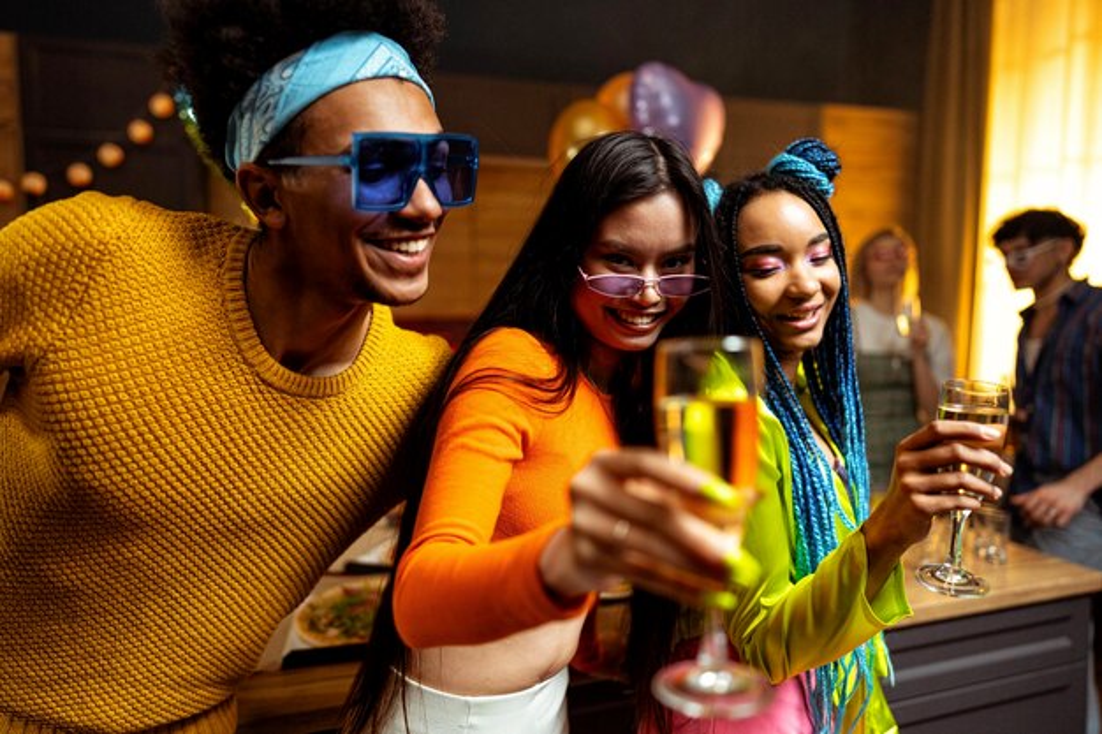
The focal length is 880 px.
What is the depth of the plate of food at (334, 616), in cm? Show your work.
Opposite edges: (296, 612), (376, 612)
Real size ~ 15.5 cm
Size in the image = 376 - 296 = 80 px
Depth = focal length * real size / size in the image = 880 * 15.5 / 80 = 170.5 cm
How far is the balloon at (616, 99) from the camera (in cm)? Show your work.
Opposite edges: (624, 71), (621, 128)
Real size ~ 25.5 cm
Size in the image = sqrt((624 - 621)**2 + (128 - 71)**2) = 57 px
Depth = focal length * real size / size in the image = 880 * 25.5 / 57 = 393.7 cm
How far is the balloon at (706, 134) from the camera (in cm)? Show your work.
Opposite edges: (710, 87), (703, 175)
Real size ~ 38.6 cm
Size in the image = sqrt((710 - 703)**2 + (175 - 87)**2) = 88 px
Depth = focal length * real size / size in the image = 880 * 38.6 / 88 = 386.0 cm
